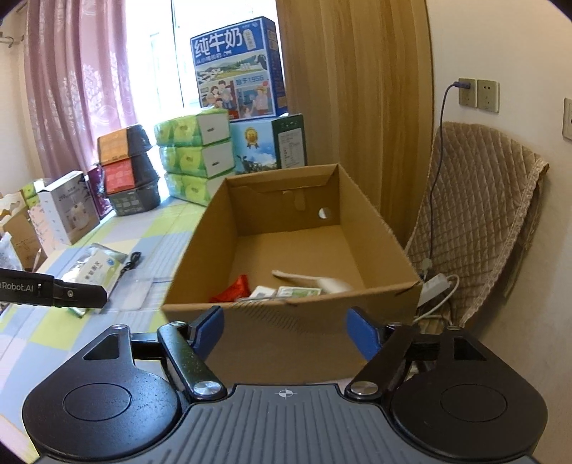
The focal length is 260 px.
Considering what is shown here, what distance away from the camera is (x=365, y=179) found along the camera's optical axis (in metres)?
0.860

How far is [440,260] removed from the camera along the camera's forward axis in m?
0.735

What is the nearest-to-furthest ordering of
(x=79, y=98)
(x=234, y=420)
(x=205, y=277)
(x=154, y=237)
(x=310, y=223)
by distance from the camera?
1. (x=234, y=420)
2. (x=205, y=277)
3. (x=310, y=223)
4. (x=154, y=237)
5. (x=79, y=98)

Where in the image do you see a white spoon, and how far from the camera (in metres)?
(314, 280), 0.391 metres

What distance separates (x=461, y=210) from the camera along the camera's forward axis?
61.8 cm

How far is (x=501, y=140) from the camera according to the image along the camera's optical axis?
431 millimetres

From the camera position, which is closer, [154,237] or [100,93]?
[154,237]

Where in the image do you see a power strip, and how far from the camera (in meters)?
(434, 287), 0.654 meters

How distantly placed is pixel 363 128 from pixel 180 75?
1400 millimetres

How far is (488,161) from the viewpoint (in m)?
0.490

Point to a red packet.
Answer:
(234, 289)

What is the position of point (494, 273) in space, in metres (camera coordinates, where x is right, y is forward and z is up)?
(0.492, 0.486, -0.063)

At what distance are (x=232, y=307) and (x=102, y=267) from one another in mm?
390

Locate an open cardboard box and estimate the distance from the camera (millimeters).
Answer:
(368, 221), 326 millimeters

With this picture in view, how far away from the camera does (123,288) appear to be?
43.9 centimetres

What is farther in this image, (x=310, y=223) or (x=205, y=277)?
(x=310, y=223)

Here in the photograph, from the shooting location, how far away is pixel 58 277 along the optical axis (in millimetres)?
486

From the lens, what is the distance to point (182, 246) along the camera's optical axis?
1.776 ft

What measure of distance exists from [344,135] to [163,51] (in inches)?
58.79

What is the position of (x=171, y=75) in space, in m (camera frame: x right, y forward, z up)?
(-0.761, 1.416, 1.151)

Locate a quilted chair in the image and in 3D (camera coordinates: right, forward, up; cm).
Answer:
[479,217], at (49.3, 54.4, 7.3)

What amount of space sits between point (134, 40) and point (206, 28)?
1.600 feet
